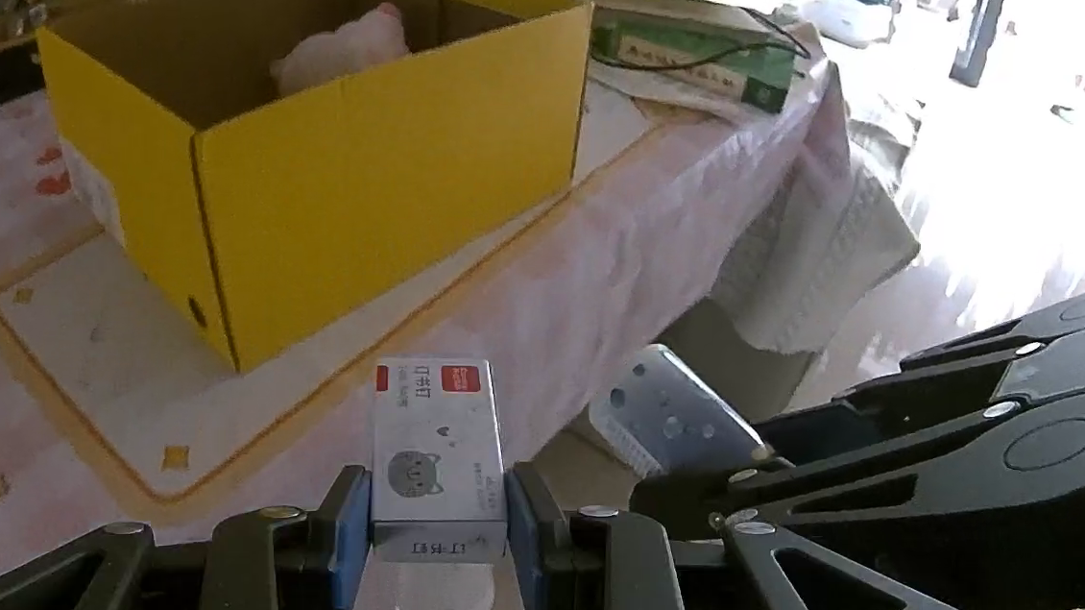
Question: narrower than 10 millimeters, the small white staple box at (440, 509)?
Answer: No.

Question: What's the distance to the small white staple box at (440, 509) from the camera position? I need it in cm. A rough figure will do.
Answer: 14 centimeters.

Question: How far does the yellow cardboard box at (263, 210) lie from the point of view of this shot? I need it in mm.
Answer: 270 millimeters.

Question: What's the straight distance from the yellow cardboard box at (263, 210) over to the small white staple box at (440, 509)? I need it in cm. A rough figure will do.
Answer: 17 centimeters.

